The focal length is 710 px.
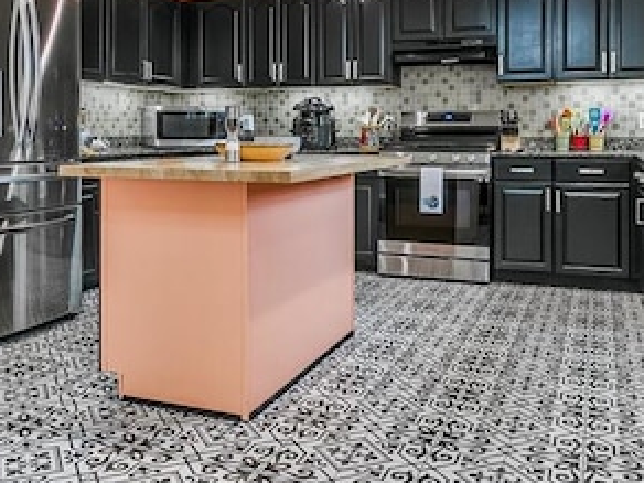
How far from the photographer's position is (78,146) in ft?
13.7

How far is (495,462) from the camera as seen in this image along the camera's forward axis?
250cm

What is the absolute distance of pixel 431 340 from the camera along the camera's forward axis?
385cm

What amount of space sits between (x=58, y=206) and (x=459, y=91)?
3352mm

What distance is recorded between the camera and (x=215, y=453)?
8.37 feet

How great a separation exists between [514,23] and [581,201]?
1463 mm

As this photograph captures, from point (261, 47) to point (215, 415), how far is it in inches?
157

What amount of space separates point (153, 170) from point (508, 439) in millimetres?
1575

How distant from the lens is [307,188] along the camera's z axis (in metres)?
3.25

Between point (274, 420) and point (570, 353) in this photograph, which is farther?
point (570, 353)

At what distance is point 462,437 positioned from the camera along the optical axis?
2.67 m

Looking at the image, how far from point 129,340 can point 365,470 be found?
1.13 m

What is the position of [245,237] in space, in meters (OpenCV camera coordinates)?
(-0.29, -0.03, 2.71)

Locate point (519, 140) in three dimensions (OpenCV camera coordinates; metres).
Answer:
(1.58, -0.83, 5.68)

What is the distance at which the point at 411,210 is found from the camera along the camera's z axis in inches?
212

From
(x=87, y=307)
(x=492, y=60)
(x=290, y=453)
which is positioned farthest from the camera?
(x=492, y=60)

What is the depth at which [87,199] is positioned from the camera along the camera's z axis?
4585 mm

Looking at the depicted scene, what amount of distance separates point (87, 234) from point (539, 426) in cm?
312

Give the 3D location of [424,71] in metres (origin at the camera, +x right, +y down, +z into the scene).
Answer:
(0.87, -1.45, 5.91)

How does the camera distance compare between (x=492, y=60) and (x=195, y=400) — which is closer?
(x=195, y=400)

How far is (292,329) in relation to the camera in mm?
3173

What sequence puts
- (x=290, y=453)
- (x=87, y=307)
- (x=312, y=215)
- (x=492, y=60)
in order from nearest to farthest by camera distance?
(x=290, y=453) → (x=312, y=215) → (x=87, y=307) → (x=492, y=60)

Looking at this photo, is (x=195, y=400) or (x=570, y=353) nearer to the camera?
(x=195, y=400)
